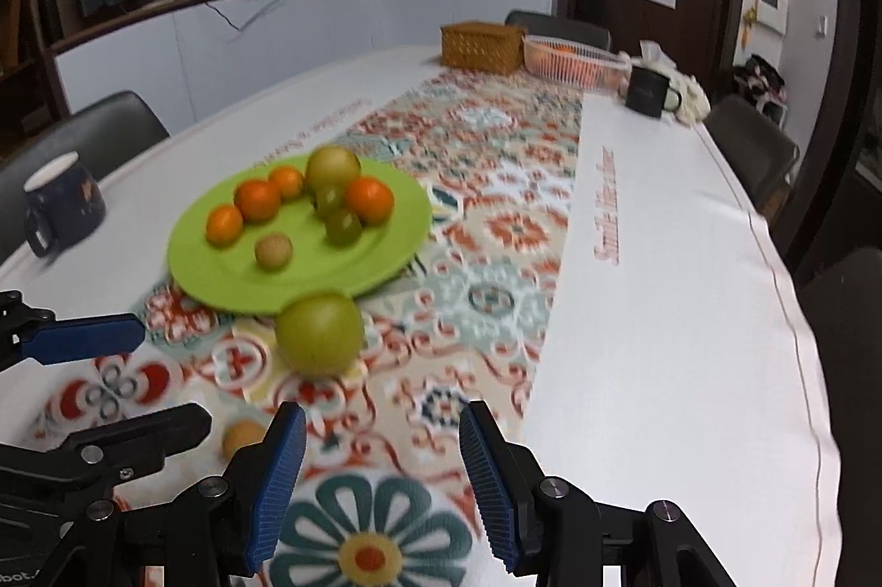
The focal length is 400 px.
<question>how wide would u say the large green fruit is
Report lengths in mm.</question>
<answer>48 mm</answer>
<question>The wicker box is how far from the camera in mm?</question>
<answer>698 mm</answer>
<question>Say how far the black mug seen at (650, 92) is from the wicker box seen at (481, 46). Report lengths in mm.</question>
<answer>361 mm</answer>
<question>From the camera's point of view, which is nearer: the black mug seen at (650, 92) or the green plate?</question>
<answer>the green plate</answer>
